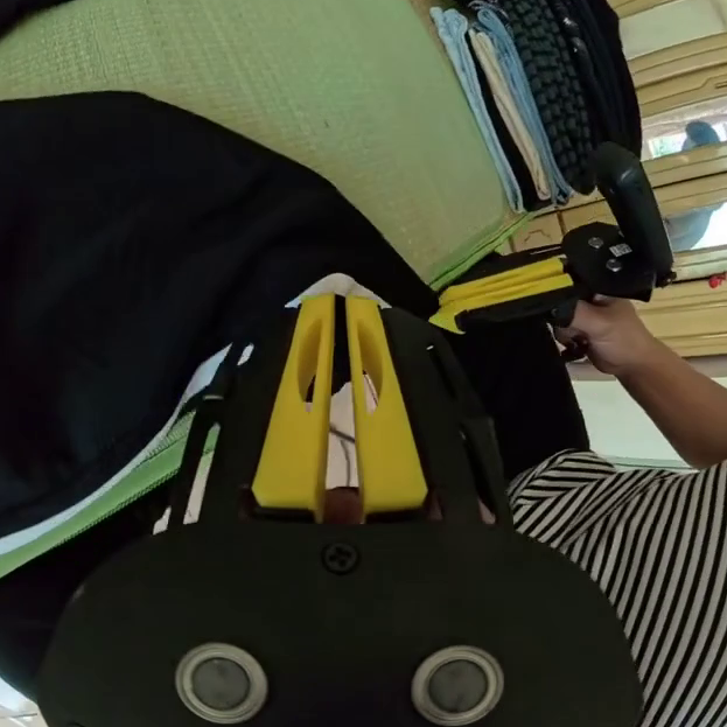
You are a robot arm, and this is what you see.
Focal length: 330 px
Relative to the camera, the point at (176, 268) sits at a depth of 20 centimetres.
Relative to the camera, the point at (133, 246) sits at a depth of 18 centimetres.
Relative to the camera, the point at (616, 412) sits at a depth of 159 centimetres.
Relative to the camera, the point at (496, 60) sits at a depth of 42 centimetres.
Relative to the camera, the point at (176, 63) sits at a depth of 18 centimetres.
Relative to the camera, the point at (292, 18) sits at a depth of 24 centimetres.
